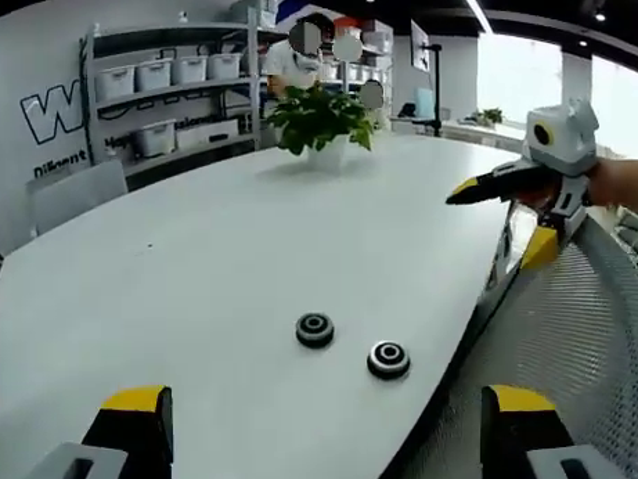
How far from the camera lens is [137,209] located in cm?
79.4

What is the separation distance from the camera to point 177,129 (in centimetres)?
231.6

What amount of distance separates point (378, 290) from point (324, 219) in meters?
0.26

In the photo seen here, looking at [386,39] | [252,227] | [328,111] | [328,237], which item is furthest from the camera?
[386,39]

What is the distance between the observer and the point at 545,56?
129.87 inches

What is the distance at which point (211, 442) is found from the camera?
8.21 inches

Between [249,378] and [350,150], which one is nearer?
[249,378]

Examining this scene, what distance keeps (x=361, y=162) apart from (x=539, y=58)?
17.574ft

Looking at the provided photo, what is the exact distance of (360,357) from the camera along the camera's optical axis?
296mm

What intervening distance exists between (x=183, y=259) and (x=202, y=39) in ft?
9.23

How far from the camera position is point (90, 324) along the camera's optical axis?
0.34 m

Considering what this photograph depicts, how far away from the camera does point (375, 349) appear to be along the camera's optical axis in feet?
0.93

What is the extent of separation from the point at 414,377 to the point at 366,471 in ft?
0.38

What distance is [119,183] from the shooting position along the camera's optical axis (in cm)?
99.7

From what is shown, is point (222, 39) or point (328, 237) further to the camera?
point (222, 39)

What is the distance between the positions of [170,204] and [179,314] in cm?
53.7

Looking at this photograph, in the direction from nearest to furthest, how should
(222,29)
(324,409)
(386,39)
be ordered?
(324,409) → (222,29) → (386,39)

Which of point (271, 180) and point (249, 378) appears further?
point (271, 180)

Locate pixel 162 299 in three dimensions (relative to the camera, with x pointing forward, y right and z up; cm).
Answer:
(39.9, -24.2, -8.8)

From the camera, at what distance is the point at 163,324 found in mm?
350

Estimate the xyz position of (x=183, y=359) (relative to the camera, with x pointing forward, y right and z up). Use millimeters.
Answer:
(298, -162, -137)

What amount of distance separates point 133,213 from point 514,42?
20.158 ft

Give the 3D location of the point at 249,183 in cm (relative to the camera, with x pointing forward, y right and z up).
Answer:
(91.1, -22.2, 18.0)
